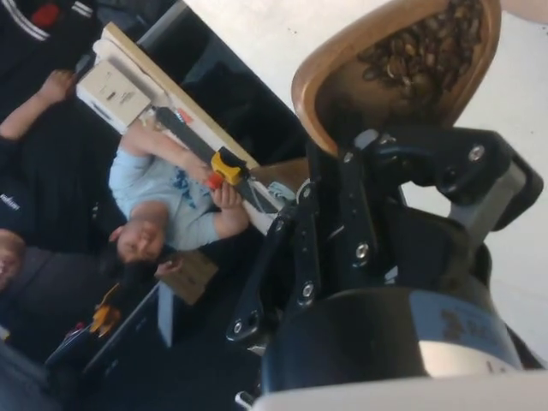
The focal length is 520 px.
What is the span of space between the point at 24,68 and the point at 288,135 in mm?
1242

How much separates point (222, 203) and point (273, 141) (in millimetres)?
244

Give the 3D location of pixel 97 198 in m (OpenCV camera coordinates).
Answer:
(-0.745, -0.069, 2.181)

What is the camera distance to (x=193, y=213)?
78.28 inches

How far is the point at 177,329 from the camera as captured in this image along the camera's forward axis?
351.3 centimetres

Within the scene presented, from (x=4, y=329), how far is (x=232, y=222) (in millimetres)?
2953

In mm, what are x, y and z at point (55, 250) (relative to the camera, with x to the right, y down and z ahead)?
(-924, 150, 2199)

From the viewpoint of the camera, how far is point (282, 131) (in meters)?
1.492

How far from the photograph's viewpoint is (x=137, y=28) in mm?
1739

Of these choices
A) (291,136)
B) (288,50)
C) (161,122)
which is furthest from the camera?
(161,122)

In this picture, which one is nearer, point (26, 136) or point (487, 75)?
point (487, 75)

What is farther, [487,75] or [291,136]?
[291,136]

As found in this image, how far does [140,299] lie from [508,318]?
3.989 m

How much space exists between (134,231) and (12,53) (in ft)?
2.876

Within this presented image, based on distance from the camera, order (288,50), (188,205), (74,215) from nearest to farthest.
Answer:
1. (288,50)
2. (188,205)
3. (74,215)

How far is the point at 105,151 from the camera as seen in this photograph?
7.048ft

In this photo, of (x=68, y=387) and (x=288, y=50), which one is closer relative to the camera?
(x=288, y=50)

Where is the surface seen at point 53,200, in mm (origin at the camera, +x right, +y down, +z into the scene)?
(-885, -56, 2090)

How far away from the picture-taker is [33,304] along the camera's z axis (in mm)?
4266

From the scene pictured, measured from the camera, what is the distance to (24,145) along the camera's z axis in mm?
2010

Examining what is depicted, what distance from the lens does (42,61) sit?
6.714 ft

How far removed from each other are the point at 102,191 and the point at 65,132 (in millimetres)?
277

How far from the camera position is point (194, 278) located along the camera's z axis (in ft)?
11.282
